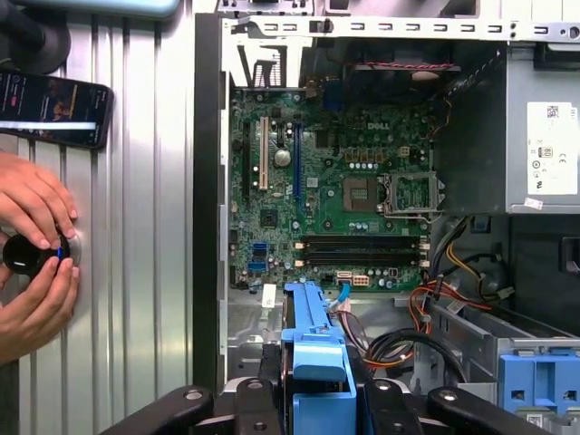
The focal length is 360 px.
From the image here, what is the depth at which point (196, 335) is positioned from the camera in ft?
0.919

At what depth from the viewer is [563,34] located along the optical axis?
0.935 ft

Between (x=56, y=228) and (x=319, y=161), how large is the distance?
1.080 feet

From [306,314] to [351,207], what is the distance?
0.885 ft

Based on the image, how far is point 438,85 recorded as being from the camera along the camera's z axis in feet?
1.122

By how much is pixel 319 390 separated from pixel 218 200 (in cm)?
19.2

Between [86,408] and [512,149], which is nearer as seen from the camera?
[512,149]

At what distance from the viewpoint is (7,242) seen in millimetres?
402

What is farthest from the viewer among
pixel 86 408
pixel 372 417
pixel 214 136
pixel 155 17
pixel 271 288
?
pixel 86 408

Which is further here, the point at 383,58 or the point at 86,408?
the point at 86,408

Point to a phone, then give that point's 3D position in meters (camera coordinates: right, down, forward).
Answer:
(53, 109), at (-0.293, -0.140, 0.440)

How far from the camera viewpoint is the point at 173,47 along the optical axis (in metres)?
0.453

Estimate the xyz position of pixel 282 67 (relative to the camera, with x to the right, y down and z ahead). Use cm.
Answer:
(-0.8, -16.0, 37.0)

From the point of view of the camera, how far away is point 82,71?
1.479ft

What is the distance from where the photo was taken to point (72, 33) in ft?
1.478

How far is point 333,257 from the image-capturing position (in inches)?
17.07

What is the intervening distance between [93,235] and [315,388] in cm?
42.5

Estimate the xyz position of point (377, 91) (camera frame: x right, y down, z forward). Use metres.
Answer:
(0.086, -0.128, 0.351)
